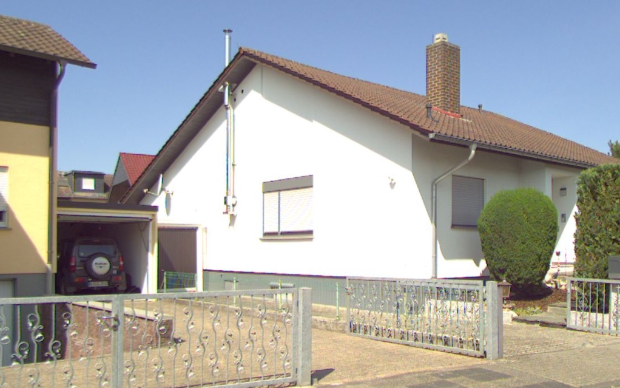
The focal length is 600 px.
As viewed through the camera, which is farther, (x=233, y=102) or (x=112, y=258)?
(x=233, y=102)

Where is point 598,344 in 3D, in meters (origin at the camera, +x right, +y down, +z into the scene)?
(4.12, 2.07, 8.31)

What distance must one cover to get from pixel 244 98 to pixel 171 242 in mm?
5204

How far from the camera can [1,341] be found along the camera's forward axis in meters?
13.4

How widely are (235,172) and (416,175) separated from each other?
24.2 feet

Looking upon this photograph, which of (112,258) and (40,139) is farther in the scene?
(112,258)

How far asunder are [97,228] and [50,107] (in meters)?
4.41

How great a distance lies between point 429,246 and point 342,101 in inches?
171

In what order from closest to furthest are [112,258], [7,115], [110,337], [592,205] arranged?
[110,337] → [592,205] → [7,115] → [112,258]

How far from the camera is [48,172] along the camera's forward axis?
1388 centimetres

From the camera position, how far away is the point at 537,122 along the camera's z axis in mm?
23241

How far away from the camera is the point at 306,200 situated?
1669 cm

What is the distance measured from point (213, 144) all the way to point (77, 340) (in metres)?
10.2

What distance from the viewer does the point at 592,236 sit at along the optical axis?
36.0ft

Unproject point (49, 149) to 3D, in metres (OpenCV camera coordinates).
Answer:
(-5.96, -0.96, 13.94)

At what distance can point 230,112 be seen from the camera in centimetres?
1974

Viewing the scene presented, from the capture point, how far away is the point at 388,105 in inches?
534

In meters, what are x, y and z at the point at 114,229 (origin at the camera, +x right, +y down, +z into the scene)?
(-5.95, 1.05, 18.29)

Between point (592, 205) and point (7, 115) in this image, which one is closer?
point (592, 205)

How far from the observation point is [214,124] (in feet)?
67.4

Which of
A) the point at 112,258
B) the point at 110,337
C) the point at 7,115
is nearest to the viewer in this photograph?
the point at 110,337

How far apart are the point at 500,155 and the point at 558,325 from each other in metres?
6.81

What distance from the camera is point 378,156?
1440cm
